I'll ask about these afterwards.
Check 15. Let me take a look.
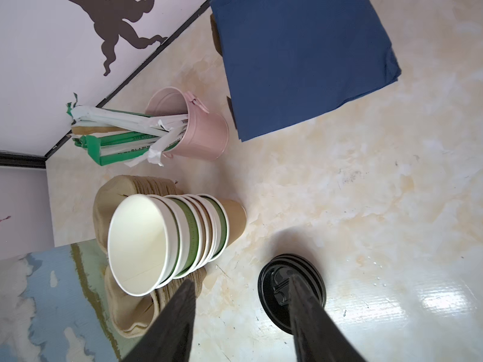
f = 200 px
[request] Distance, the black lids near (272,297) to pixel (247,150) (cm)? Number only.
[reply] 22.9
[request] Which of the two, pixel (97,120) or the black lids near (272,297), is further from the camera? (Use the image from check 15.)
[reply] black lids near (272,297)
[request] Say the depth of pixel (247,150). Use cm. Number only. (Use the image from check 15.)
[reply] 37.2
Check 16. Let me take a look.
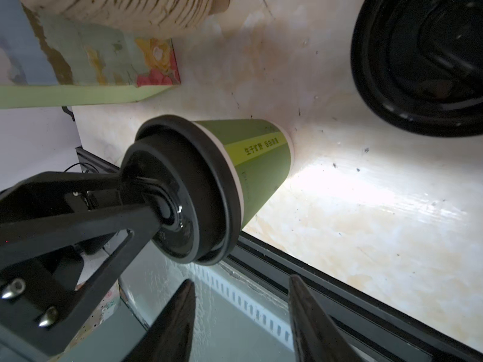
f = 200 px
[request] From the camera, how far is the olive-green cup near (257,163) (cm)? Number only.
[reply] 12.8
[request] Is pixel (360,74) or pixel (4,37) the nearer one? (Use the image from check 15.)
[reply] pixel (360,74)
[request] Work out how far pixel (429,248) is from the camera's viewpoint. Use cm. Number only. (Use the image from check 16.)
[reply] 14.9
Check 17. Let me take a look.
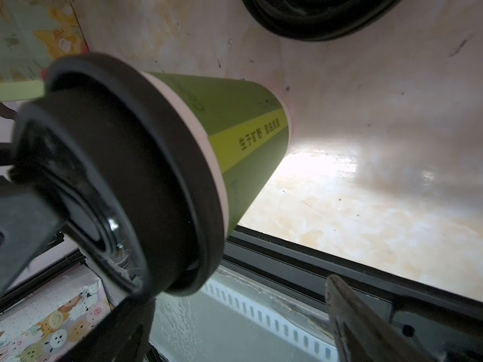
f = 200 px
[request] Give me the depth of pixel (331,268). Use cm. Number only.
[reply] 17.5
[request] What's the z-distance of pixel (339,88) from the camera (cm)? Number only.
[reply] 12.3
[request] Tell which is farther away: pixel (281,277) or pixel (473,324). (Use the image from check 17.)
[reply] pixel (281,277)
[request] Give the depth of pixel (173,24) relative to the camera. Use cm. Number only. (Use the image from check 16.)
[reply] 15.1
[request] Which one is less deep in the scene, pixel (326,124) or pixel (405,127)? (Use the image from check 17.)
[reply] pixel (405,127)
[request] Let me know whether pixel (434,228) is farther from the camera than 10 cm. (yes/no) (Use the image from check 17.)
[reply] yes
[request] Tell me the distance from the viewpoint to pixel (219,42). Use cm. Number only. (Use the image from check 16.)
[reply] 20.3
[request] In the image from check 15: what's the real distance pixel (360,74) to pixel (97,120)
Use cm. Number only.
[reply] 33.3
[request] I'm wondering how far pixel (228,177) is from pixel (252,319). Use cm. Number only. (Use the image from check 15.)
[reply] 23.4
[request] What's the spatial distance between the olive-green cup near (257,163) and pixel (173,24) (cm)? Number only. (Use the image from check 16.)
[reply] 12.0
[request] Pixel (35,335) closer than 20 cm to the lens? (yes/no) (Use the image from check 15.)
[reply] no
